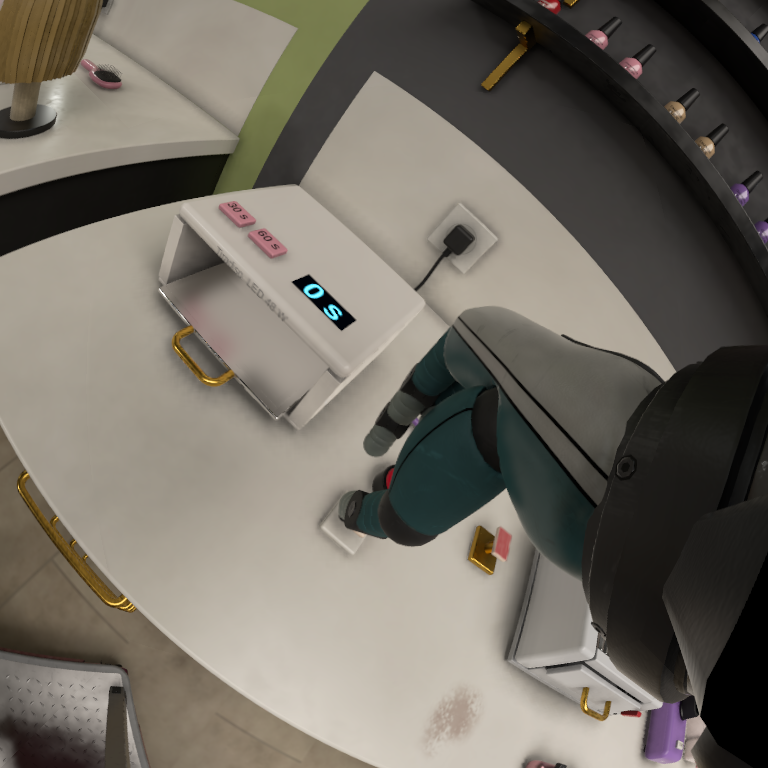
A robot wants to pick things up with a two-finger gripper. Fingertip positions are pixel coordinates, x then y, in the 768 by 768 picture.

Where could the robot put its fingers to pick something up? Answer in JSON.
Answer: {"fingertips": [[484, 582], [488, 515]]}

